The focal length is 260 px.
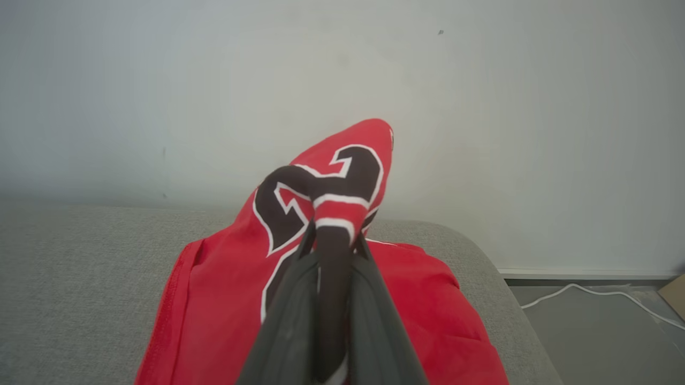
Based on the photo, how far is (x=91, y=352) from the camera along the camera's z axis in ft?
0.493

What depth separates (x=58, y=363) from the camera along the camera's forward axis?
0.140m

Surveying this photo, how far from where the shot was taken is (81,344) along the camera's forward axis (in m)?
0.152

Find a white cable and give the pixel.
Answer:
(608,293)

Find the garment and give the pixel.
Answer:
(214, 299)
